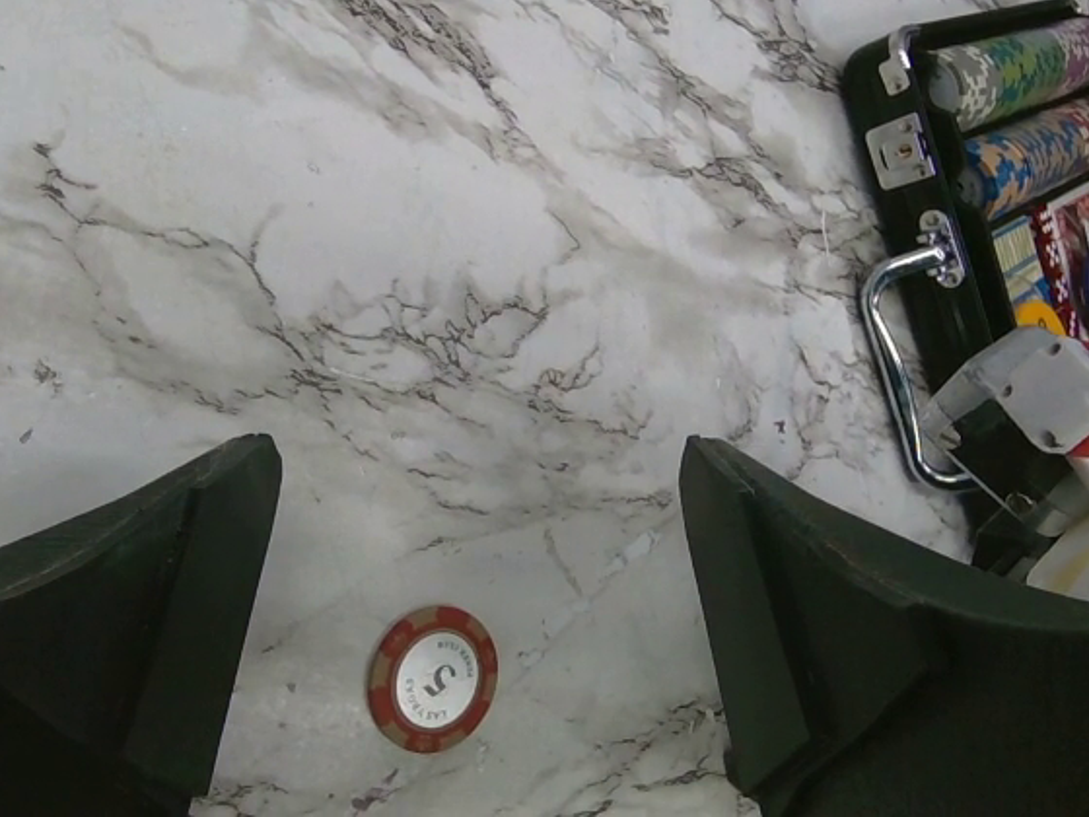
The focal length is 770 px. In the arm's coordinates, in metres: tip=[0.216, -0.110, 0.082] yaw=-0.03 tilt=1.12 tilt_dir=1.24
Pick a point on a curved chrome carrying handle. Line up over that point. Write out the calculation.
Curved chrome carrying handle: pixel (940, 257)
Spot straight below the gripper: (346, 463)
Gap right in the picture ≈ 0.252 m
Gap up in the picture ≈ 0.092 m
Picture right, in the arm's axes = (cos(yaw), sin(yaw)) = (cos(-0.03), sin(-0.03)) = (1.000, -0.030)
Picture up, in the arm's axes = (-sin(yaw), cos(yaw)) = (0.030, 1.000)
Move = gap right × picture right + gap up × picture up = 0.252 × (1.000, -0.030) + 0.092 × (0.030, 1.000) = (0.255, 0.084) m
Goal = tip + move = (0.216, -0.110) + (0.255, 0.084) = (0.471, -0.026) m
Length of the move = √(0.255² + 0.084²) = 0.268 m
Lined up to begin with (within 0.02 m)? 0.268 ≥ 0.02, so no
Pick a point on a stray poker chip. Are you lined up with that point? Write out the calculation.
Stray poker chip: pixel (434, 666)
Spot straight below the gripper: (346, 463)
Gap right in the picture ≈ 0.029 m
Gap up in the picture ≈ -0.057 m
Picture right, in the arm's axes = (cos(yaw), sin(yaw)) = (cos(-0.03), sin(-0.03)) = (1.000, -0.030)
Picture up, in the arm's axes = (-sin(yaw), cos(yaw)) = (0.030, 1.000)
Move = gap right × picture right + gap up × picture up = 0.029 × (1.000, -0.030) + (-0.057) × (0.030, 1.000) = (0.027, -0.058) m
Goal = tip + move = (0.216, -0.110) + (0.027, -0.058) = (0.243, -0.168) m
Length of the move = √(0.027² + (-0.058)²) = 0.064 m
Lined up (within 0.02 m)? 0.064 ≥ 0.02, so no
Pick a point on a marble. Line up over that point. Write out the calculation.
Marble: pixel (456, 189)
Spot straight below the gripper: (346, 463)
Gap right in the picture ≈ 0.031 m
Gap up in the picture ≈ 0.086 m
Picture right, in the arm's axes = (cos(yaw), sin(yaw)) = (cos(-0.03), sin(-0.03)) = (1.000, -0.030)
Picture up, in the arm's axes = (-sin(yaw), cos(yaw)) = (0.030, 1.000)
Move = gap right × picture right + gap up × picture up = 0.031 × (1.000, -0.030) + 0.086 × (0.030, 1.000) = (0.034, 0.085) m
Goal = tip + move = (0.216, -0.110) + (0.034, 0.085) = (0.250, -0.025) m
Length of the move = √(0.034² + 0.085²) = 0.092 m
Lined up to begin with (within 0.02 m)? 0.092 ≥ 0.02, so no
